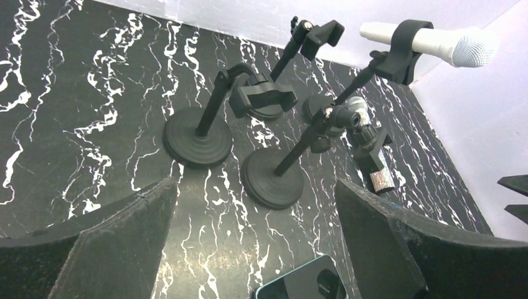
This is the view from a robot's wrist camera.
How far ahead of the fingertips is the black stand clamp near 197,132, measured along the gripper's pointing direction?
Around 21.1 centimetres forward.
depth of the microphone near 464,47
Around 33.7 centimetres.
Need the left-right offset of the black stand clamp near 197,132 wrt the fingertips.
9.6 centimetres to the left.
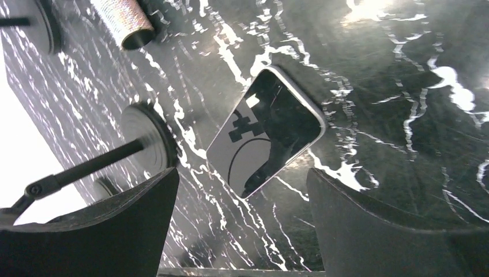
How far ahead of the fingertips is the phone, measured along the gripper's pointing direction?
Around 6.9 centimetres forward.
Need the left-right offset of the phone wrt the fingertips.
2.7 centimetres to the right.
